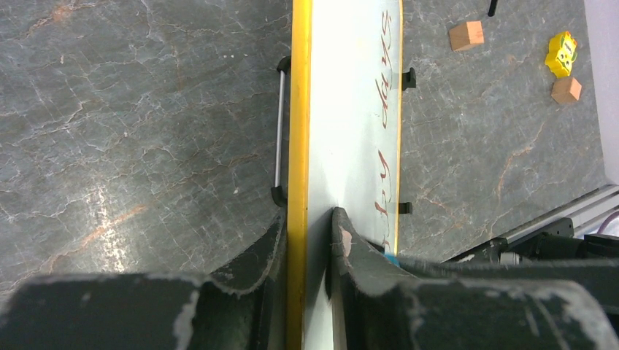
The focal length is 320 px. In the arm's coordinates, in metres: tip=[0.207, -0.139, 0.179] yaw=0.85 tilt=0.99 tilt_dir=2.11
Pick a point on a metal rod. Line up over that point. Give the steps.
Metal rod: at (282, 73)
Going straight down, the gripper lands at: (236, 201)
Error right in the image ≈ 0.045 m
Error up in the image ≈ 0.130 m
Image right, in the arm's axes = (cos(yaw), sin(yaw)) = (cos(0.85), sin(0.85)) = (0.660, 0.751)
Image up, in the arm's axes = (-sin(yaw), cos(yaw)) = (-0.751, 0.660)
Move = error right * image right + error up * image up = 0.045 * (0.660, 0.751) + 0.130 * (-0.751, 0.660) = (-0.068, 0.120) m
New position = tip + move = (0.207, -0.139) + (-0.068, 0.120) = (0.139, -0.019) m
Length of the move = sqrt((-0.068)^2 + 0.120^2) = 0.138 m
Lined up before the move (within 0.02 m)? 0.138 >= 0.02, so no
